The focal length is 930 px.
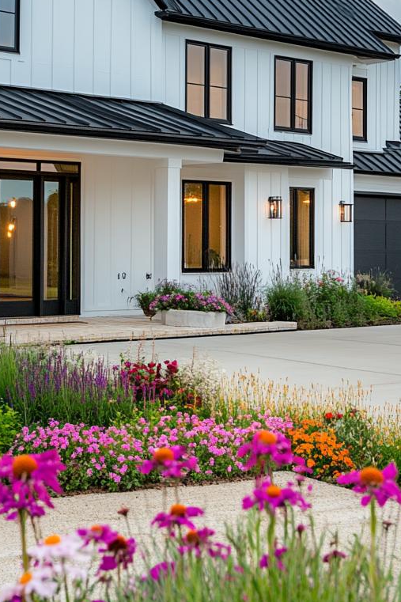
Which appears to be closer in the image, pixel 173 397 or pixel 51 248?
pixel 173 397

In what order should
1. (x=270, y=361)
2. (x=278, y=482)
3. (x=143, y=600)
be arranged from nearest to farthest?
(x=143, y=600) → (x=278, y=482) → (x=270, y=361)

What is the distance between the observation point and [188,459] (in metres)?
2.77

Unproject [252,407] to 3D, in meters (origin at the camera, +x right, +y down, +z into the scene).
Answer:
(0.41, 0.84, 7.50)

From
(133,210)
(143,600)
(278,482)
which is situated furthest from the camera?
(133,210)

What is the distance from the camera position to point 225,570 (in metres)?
2.59

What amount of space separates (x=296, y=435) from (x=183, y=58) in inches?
531

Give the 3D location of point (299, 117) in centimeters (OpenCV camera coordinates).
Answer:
(219, -406, 2051)

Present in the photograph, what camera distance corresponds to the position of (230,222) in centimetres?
1910

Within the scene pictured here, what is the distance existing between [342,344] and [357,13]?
1168cm

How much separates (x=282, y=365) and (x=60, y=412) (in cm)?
502

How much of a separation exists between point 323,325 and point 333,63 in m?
6.92

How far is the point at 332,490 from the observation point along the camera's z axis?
5.79 meters

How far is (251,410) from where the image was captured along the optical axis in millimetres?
7198

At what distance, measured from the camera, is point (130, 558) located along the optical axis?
2283mm

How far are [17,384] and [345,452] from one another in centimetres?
257

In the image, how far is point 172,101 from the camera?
1827 centimetres

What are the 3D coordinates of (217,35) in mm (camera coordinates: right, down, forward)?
(345, -5433, 18857)

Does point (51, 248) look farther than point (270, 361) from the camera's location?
Yes

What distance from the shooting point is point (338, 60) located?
21.2m

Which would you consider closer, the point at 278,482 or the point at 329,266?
the point at 278,482

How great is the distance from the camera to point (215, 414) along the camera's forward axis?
23.5ft

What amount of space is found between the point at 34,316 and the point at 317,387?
26.6ft
